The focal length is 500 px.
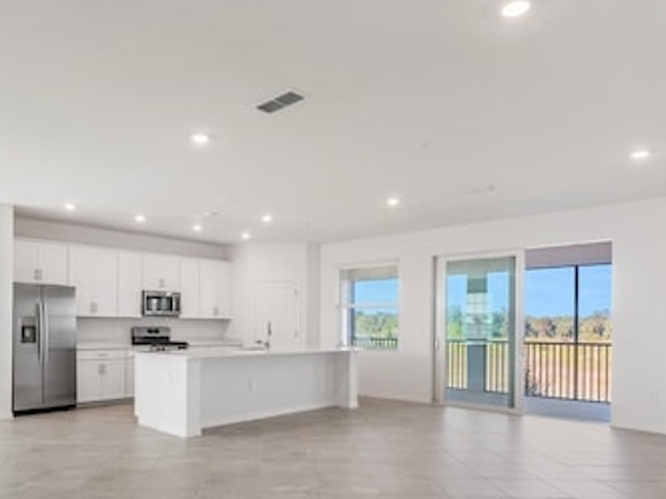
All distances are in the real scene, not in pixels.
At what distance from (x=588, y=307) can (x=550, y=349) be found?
888 millimetres

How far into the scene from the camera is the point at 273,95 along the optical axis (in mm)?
3283

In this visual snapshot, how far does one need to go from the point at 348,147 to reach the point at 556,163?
78.3 inches

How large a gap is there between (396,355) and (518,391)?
6.12 ft

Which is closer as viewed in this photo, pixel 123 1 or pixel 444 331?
pixel 123 1

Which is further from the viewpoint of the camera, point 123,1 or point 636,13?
point 636,13

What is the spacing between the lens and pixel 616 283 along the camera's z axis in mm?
6782

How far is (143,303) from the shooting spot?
765 cm

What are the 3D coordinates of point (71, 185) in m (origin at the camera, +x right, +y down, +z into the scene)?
(-2.87, -0.69, 5.10)

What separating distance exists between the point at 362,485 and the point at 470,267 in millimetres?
4955

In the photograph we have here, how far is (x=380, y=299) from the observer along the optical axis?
8773 mm

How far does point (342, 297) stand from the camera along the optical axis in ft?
29.7

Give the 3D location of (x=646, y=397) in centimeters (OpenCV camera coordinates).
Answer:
(353, 179, 637)

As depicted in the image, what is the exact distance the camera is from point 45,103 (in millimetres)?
3156

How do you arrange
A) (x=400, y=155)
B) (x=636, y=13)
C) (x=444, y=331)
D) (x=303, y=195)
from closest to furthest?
1. (x=636, y=13)
2. (x=400, y=155)
3. (x=303, y=195)
4. (x=444, y=331)

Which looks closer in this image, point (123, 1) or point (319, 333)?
point (123, 1)

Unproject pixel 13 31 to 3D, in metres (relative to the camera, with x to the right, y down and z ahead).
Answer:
(-1.60, -1.07, 2.38)

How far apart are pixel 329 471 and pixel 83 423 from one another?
3310mm

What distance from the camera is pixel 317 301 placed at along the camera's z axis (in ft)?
30.1

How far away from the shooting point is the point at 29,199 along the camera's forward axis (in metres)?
5.58

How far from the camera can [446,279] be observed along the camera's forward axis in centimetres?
816

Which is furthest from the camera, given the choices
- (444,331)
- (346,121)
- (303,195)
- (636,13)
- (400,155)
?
(444,331)

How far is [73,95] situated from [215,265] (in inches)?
237
